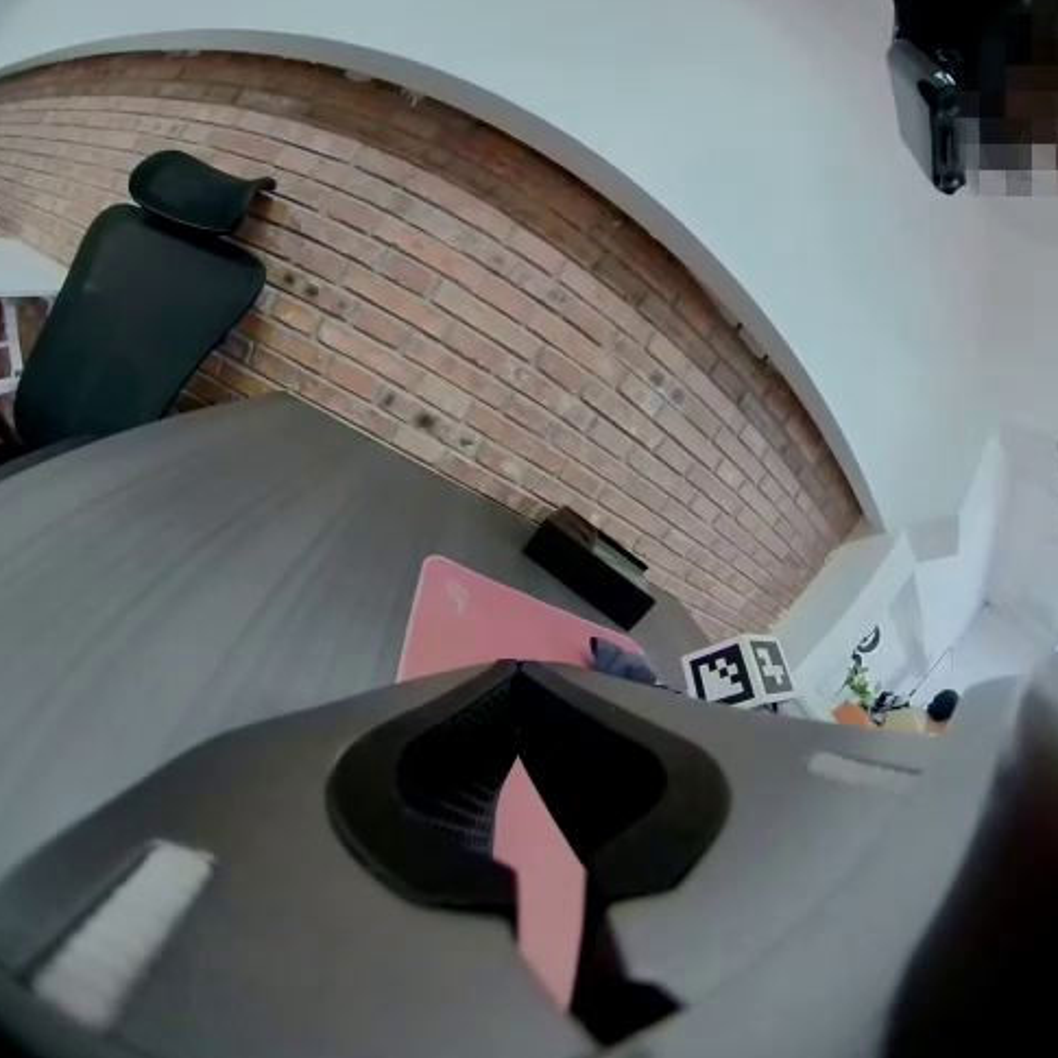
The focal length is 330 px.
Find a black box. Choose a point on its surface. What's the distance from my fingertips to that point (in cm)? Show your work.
Where the fingertips would meet: pixel (535, 655), depth ≈ 11.0 cm
Black box: pixel (570, 548), depth ≈ 57.5 cm
Ahead = object depth − fingertip depth = 57.5 − 11.0 = 46.5 cm
Right of the fingertips ≈ 9.4 cm
Down from the fingertips ≈ 2.5 cm
Straight-line distance = √(ahead² + right² + down²) = √(46.5² + 9.4² + 2.5²) = 47.5 cm
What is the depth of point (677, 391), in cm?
69.4
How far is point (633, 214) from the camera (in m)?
0.49
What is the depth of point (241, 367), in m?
0.56
